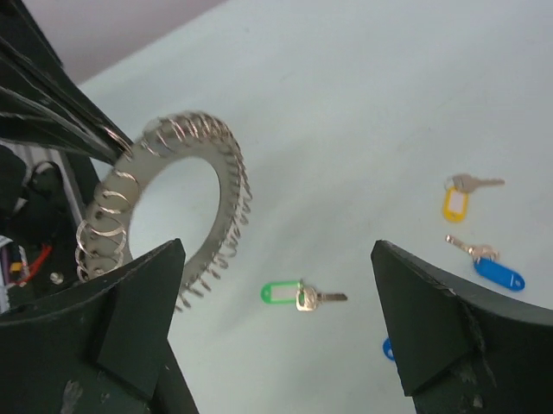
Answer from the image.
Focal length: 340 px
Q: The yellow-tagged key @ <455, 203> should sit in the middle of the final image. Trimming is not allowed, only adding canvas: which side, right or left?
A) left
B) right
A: B
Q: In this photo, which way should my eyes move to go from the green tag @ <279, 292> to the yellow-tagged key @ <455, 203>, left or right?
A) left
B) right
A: B
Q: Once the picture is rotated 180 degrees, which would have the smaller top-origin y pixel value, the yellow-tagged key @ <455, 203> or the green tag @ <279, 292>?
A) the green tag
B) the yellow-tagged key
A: A
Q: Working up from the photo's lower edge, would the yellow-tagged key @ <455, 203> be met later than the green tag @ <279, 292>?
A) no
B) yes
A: B
